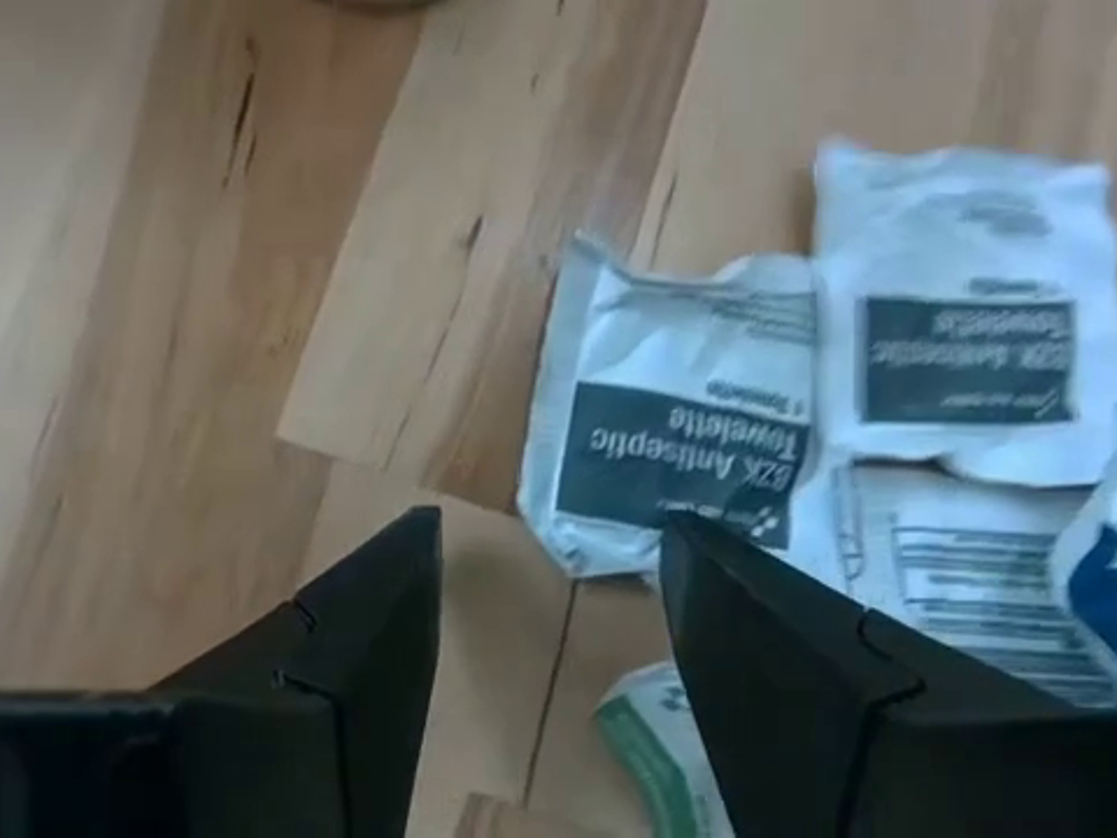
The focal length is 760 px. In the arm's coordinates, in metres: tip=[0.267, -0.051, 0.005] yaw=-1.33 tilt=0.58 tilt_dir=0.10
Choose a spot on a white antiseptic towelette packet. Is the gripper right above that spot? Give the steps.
White antiseptic towelette packet: pixel (682, 455)
Spot straight below the gripper: (556, 556)
Error right in the picture ≈ 0.019 m
Error up in the picture ≈ 0.015 m
Picture right, in the arm's axes = (cos(yaw), sin(yaw)) = (cos(-1.33), sin(-1.33)) = (0.238, -0.971)
Picture up, in the arm's axes = (-sin(yaw), cos(yaw)) = (0.971, 0.238)
Move = error right · picture right + error up · picture up = 0.019 · (0.238, -0.971) + 0.015 · (0.971, 0.238) = (0.019, -0.015) m
New position = tip + move = (0.267, -0.051) + (0.019, -0.015) = (0.286, -0.066) m
Length of the move = √(0.019² + (-0.015)²) = 0.024 m
Lined up (within 0.02 m)? 0.024 ≥ 0.02, so no
